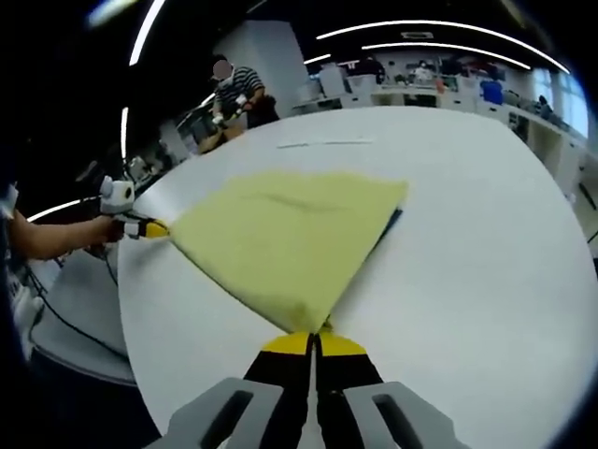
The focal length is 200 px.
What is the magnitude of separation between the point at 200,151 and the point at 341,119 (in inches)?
41.95

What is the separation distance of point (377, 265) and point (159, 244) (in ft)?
1.34

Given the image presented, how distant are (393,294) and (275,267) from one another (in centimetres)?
10.8

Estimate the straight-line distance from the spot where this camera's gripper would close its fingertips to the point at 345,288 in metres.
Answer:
0.03

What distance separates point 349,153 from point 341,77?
7.416 feet

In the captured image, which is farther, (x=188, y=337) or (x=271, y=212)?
(x=271, y=212)

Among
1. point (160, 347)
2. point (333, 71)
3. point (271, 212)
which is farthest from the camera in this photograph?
point (333, 71)

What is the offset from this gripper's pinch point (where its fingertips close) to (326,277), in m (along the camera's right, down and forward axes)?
(0.003, -0.025, 0.030)

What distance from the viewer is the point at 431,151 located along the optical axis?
0.977ft

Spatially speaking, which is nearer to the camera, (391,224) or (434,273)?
(434,273)

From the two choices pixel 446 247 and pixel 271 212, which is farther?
pixel 271 212

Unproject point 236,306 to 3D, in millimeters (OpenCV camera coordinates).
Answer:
(-68, 63, 172)

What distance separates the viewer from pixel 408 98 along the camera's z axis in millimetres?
3210

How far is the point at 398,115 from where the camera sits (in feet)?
1.78

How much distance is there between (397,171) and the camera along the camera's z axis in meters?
0.27

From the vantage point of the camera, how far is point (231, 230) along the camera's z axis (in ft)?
0.84

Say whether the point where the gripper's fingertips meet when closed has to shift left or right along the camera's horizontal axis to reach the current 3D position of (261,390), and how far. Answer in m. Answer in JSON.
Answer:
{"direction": "left", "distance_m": 0.028}

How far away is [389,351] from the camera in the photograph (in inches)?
4.35

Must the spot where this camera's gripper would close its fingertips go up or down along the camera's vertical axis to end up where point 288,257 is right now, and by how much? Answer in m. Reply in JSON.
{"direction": "up", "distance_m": 0.038}

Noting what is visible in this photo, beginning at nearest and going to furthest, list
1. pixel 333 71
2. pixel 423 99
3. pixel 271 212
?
pixel 271 212
pixel 333 71
pixel 423 99

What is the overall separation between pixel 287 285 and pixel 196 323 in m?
0.11

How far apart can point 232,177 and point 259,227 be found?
0.30 metres

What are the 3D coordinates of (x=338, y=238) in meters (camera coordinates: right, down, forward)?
(0.028, -0.001, 0.186)

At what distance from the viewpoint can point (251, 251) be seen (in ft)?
0.69

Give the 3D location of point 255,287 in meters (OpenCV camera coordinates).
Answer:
(-0.048, 0.044, 0.173)

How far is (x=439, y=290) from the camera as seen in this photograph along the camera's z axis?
0.421ft

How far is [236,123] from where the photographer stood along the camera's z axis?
1.25 meters
